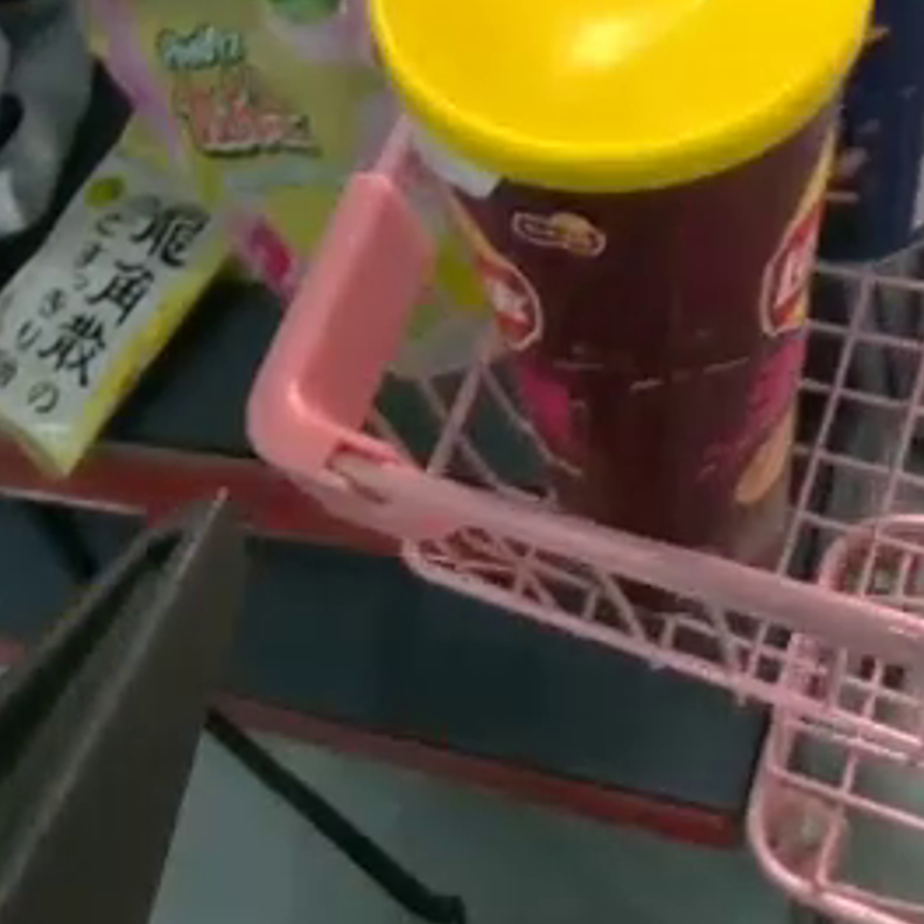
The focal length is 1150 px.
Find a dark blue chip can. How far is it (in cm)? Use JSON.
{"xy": [911, 92], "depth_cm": 30.5}
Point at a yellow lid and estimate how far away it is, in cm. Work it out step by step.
Pixel: (607, 64)
Opposite edges: (390, 66), (845, 66)
Size in the image = 845 - 390 = 455 px
Actual size ≈ 6.0 cm
Depth = focal length · actual size / size in the image = 1150 · 6.0 / 455 = 15.2 cm
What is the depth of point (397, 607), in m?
0.98
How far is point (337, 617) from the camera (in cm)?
99.2
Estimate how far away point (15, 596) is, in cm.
113.5
